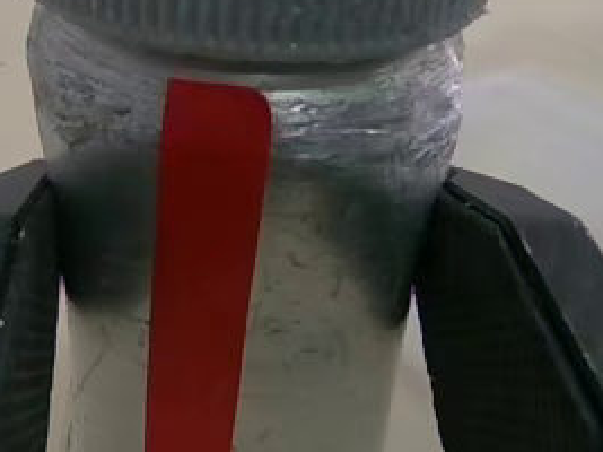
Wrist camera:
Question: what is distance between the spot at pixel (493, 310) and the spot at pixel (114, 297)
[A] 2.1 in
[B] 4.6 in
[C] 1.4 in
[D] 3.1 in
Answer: C

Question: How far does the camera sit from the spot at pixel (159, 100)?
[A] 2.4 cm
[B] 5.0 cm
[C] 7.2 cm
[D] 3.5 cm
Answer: C

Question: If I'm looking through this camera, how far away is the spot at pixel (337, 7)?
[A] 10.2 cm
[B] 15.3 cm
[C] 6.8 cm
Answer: C

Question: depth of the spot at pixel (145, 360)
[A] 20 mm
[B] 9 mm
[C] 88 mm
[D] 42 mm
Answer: C

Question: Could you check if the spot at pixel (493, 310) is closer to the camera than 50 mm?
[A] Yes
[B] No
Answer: B

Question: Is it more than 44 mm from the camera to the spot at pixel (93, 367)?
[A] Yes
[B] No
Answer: A

